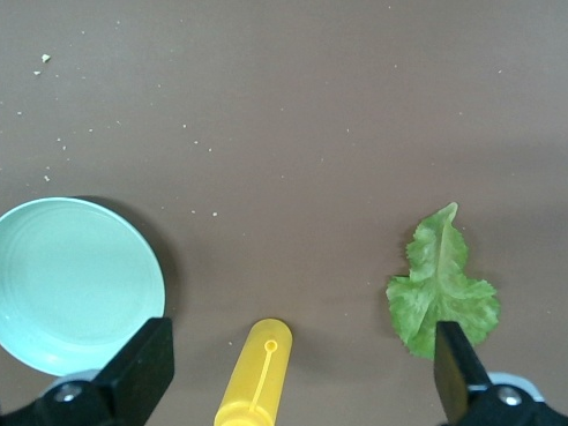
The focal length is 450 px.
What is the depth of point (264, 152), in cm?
45.5
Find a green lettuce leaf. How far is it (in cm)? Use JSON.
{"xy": [435, 292], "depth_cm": 46.7}
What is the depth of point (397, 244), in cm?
47.0
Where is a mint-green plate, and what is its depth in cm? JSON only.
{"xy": [69, 278], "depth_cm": 47.3}
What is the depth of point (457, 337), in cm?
13.3
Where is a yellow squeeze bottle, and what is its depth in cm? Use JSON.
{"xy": [246, 415], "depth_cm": 34.5}
